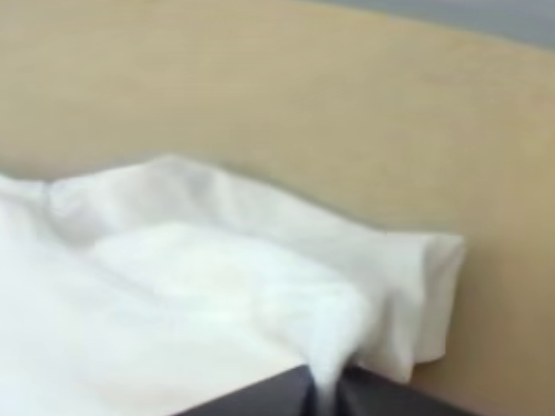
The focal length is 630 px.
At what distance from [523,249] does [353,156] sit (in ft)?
0.30

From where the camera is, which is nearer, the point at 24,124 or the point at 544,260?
the point at 544,260

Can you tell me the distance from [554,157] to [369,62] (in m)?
0.11

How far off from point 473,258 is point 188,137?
0.510 ft

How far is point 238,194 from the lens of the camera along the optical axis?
267 mm

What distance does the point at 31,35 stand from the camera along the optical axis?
15.56 inches

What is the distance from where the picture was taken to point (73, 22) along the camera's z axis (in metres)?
0.39

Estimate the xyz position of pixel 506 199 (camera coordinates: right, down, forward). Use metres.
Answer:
(0.103, -0.004, 0.271)

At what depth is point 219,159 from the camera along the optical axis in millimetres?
312

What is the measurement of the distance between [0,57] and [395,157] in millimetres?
277

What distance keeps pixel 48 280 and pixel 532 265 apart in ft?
0.69

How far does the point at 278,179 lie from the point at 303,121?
36 millimetres

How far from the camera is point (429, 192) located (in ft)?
0.92

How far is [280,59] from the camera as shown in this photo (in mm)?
337

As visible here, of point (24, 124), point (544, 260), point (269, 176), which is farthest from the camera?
point (24, 124)

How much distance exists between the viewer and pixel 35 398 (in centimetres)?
24.6

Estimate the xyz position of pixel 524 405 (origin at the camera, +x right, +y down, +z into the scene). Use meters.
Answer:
(0.097, 0.079, 0.226)

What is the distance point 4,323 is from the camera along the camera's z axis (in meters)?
0.26

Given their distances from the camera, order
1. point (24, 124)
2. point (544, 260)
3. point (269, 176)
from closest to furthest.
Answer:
point (544, 260), point (269, 176), point (24, 124)

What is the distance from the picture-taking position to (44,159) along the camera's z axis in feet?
1.10

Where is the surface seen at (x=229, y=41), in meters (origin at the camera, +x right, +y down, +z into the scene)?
(-0.029, -0.096, 0.352)

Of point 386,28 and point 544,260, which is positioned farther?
point 386,28
